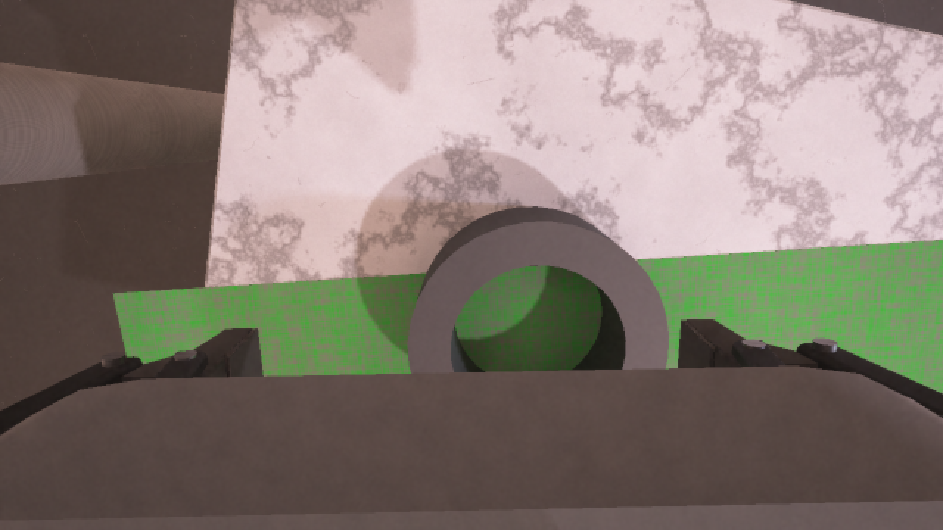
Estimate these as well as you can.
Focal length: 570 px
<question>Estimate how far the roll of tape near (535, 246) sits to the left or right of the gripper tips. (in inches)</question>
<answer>right: 1.1 inches</answer>
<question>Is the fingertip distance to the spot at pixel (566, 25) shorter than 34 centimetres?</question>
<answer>yes</answer>
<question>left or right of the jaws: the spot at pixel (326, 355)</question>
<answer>left</answer>
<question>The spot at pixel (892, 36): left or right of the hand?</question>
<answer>right</answer>
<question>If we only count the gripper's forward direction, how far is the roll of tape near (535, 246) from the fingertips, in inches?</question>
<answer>about 3.8 inches</answer>
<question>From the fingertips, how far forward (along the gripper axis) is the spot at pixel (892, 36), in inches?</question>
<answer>about 5.7 inches</answer>
